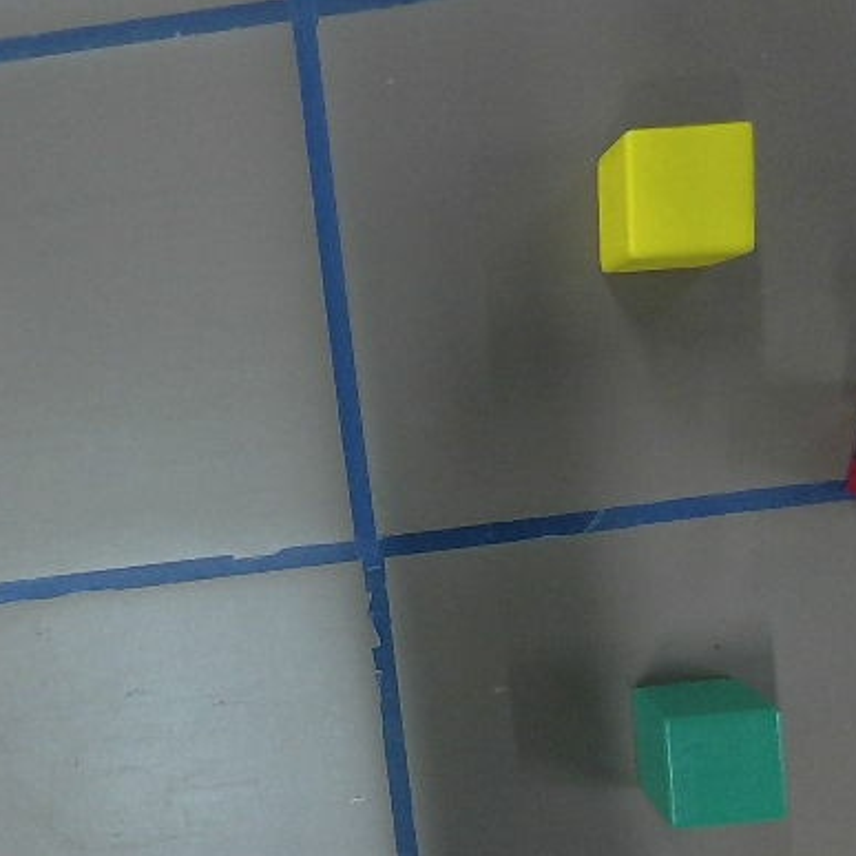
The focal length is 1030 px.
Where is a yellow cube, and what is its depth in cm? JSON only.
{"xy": [677, 184], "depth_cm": 39.9}
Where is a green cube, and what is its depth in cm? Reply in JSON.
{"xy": [706, 735], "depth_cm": 42.9}
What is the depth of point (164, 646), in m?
0.48
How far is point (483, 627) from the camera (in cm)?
47.5
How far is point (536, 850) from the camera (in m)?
0.49
